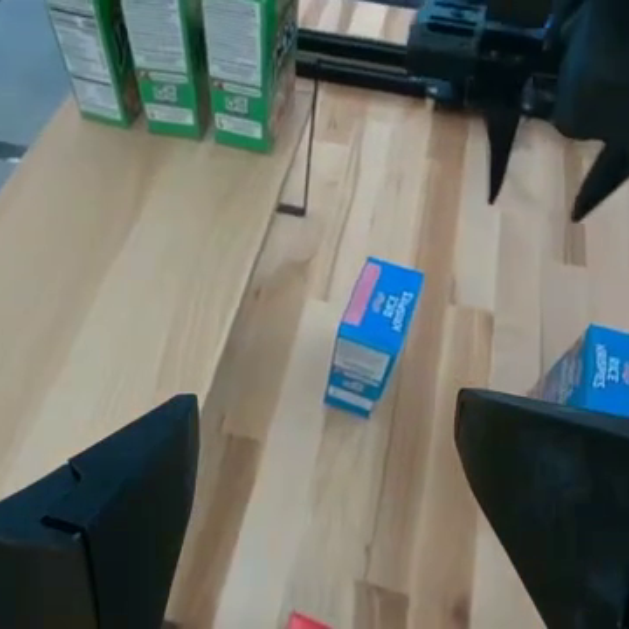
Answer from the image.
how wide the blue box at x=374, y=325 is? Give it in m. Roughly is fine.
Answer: 0.04 metres
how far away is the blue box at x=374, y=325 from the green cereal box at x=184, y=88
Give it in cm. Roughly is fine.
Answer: 21 centimetres
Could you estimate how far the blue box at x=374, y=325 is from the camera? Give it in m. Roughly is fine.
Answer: 0.38 metres
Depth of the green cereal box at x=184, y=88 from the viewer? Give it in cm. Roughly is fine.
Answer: 40 centimetres
